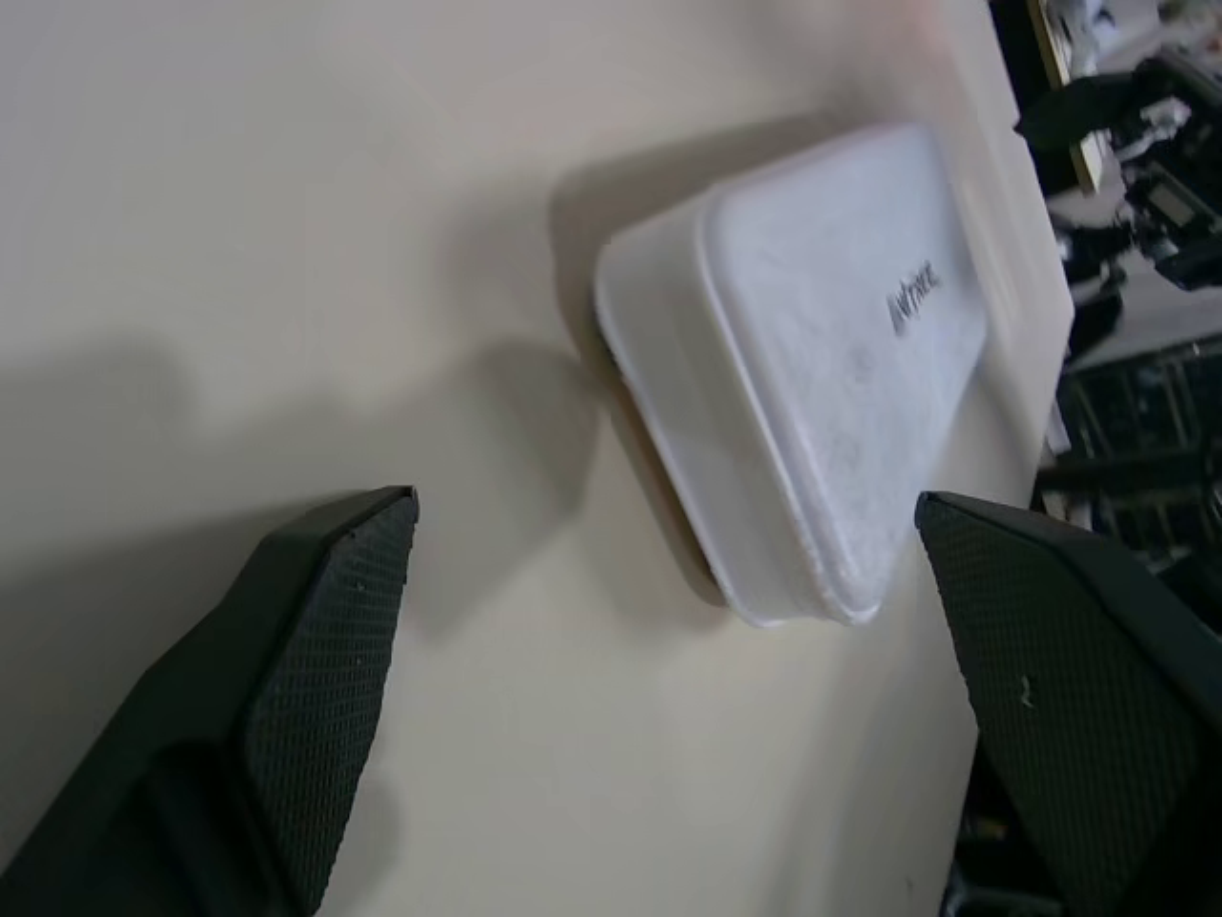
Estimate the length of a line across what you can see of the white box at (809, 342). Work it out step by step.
Physical size: about 7.8 cm
Edges: (746, 176), (894, 565)
Apparent size = sqrt((894 - 746)^2 + (565 - 176)^2) = 416 px
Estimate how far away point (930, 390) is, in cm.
18.7
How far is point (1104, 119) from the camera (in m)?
0.288
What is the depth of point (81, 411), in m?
0.077
